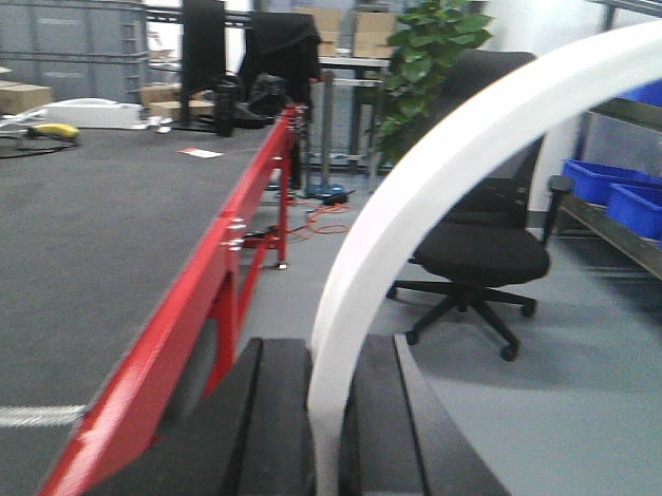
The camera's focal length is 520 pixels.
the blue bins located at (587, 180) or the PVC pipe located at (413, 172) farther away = the blue bins
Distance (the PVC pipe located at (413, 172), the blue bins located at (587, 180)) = 3.12 m
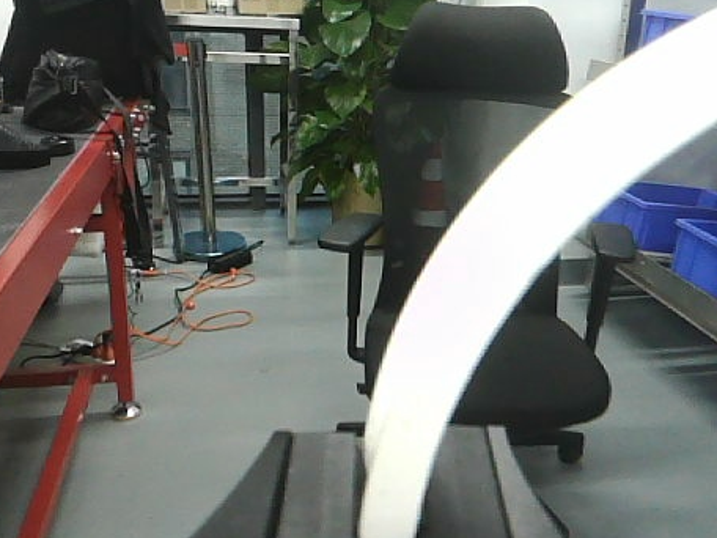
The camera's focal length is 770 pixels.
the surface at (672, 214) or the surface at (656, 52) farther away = the surface at (672, 214)
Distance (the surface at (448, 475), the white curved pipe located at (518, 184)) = 0.04 m
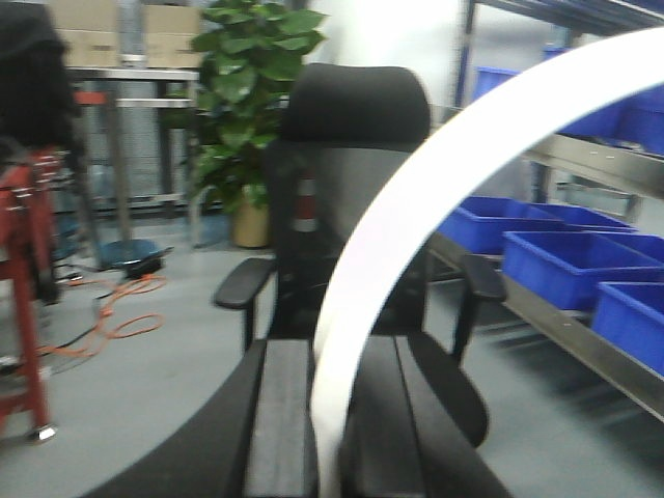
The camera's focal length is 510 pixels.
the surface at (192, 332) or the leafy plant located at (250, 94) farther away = the leafy plant located at (250, 94)
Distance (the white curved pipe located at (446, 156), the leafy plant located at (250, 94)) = 2.47 m
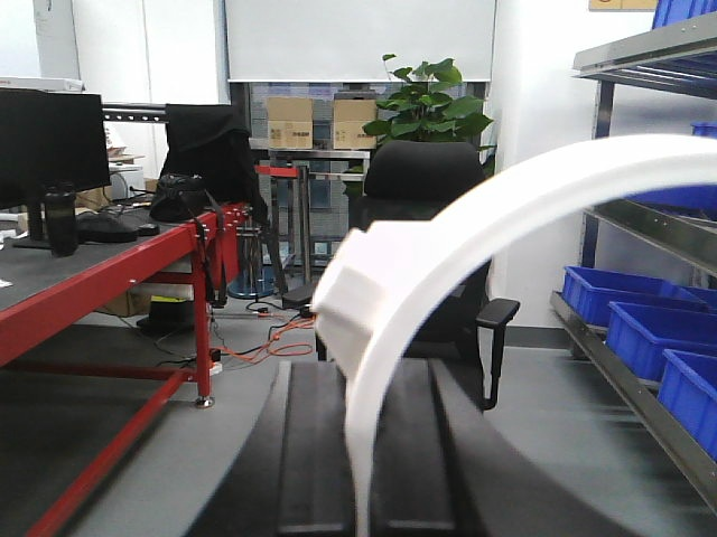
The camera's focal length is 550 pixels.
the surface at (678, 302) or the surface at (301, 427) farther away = the surface at (678, 302)
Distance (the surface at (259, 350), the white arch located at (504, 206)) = 2.85 m
